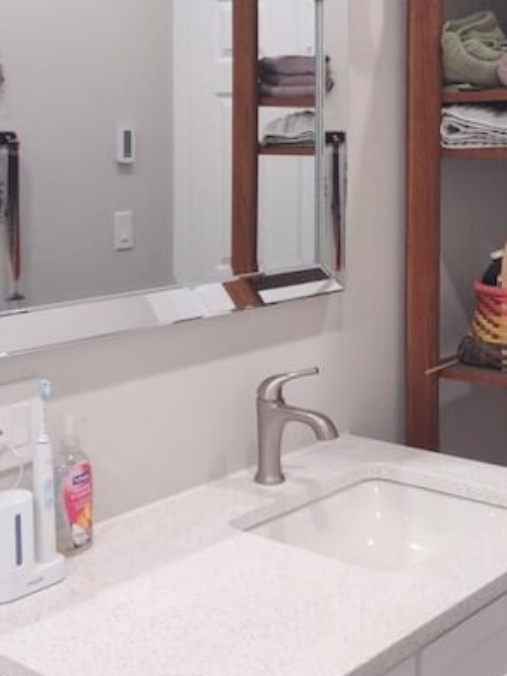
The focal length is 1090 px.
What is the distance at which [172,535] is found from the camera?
5.26 ft

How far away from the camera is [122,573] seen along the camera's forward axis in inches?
57.4

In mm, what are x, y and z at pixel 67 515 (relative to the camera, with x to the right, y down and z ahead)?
(-254, 240, 1506)

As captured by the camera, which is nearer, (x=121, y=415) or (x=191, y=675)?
(x=191, y=675)

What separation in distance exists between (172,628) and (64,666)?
0.48 feet

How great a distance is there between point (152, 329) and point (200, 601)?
18.6 inches

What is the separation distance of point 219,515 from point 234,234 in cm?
46

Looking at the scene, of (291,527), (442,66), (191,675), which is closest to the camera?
(191,675)

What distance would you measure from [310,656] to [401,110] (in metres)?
1.25

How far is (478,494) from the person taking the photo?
1.83 metres

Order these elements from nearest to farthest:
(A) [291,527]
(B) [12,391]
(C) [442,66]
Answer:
(B) [12,391], (A) [291,527], (C) [442,66]

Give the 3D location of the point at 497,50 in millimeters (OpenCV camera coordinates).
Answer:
(471, -555, 2074)

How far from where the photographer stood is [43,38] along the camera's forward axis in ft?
4.77

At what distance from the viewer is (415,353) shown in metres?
2.20

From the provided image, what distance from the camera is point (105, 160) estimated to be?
61.7 inches

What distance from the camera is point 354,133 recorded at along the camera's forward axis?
2042 mm

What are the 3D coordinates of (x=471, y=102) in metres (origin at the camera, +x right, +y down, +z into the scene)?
(0.43, -0.46, 2.10)

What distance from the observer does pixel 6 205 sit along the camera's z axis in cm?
143

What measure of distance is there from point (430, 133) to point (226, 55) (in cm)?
55

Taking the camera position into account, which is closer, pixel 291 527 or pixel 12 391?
pixel 12 391

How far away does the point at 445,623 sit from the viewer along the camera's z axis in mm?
1367

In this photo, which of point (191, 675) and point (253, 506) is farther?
point (253, 506)

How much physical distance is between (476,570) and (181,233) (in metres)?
0.66
